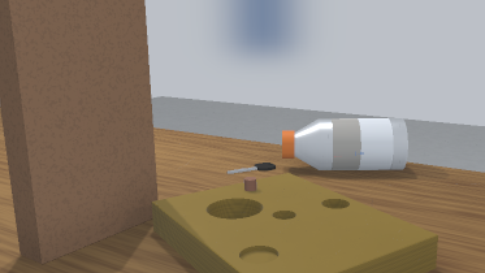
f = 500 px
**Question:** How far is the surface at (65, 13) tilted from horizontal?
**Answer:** Roughly 90 degrees.

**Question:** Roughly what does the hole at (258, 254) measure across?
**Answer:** Roughly 2.3 cm.

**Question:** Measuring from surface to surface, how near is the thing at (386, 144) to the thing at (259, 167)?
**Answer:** Roughly 1.2 cm.

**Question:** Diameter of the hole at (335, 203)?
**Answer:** Roughly 2.1 cm.

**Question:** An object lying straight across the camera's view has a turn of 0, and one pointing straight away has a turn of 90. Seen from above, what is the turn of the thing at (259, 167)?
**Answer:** Roughly 23 degrees.

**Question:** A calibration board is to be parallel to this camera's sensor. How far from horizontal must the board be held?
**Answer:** Roughly 77 degrees.

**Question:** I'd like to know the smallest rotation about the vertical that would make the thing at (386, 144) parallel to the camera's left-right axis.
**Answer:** Roughly 5 degrees.

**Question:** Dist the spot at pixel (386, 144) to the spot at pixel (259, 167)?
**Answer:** Roughly 13.8 cm.

